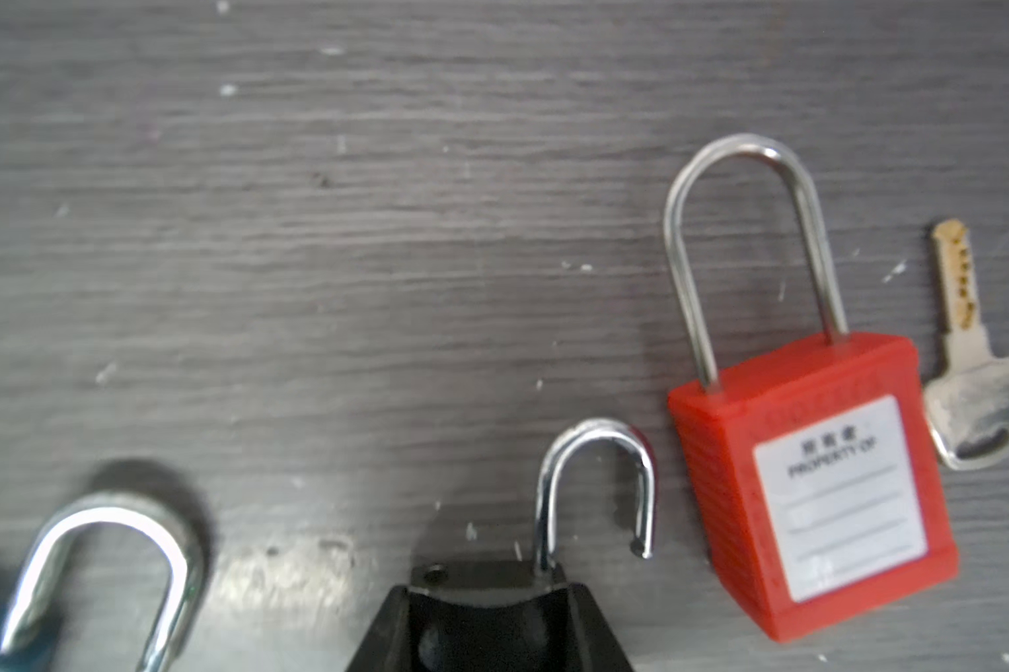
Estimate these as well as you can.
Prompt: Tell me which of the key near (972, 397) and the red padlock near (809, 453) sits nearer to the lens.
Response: The red padlock

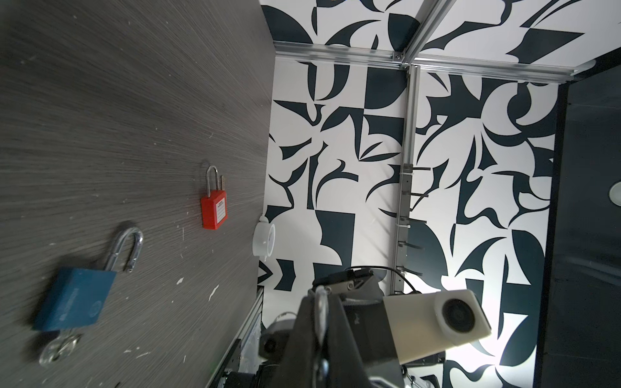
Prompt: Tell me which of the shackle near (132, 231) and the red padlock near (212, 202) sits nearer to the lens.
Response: The shackle

